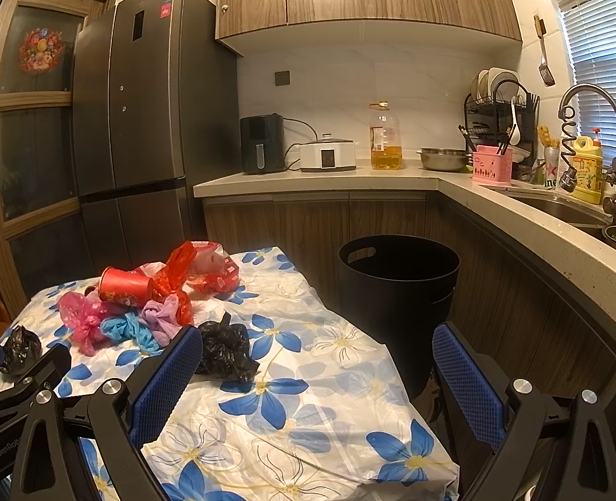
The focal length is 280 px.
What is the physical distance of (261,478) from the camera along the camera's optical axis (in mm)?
216

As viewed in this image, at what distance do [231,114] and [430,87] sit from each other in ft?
3.71

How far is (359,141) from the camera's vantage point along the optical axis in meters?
1.47

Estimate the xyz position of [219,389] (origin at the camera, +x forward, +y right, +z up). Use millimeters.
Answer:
(316, -113, -176)

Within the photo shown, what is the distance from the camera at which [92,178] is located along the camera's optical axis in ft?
3.48

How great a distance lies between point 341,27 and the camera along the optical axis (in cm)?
104.3

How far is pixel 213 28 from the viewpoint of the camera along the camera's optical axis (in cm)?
105.3

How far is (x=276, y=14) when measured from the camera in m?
0.98

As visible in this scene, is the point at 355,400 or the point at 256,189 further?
the point at 256,189

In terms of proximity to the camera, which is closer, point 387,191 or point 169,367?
point 169,367

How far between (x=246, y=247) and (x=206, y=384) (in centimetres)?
89.7

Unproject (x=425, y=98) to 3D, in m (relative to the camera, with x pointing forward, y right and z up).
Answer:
(1.321, 0.651, 0.851)

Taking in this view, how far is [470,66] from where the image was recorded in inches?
46.67

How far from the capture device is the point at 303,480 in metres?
0.21

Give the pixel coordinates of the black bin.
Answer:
(397, 280)

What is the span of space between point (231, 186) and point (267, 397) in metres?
0.93

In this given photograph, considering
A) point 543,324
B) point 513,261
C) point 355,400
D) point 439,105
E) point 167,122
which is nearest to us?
point 355,400

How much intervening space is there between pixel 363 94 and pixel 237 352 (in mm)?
1489
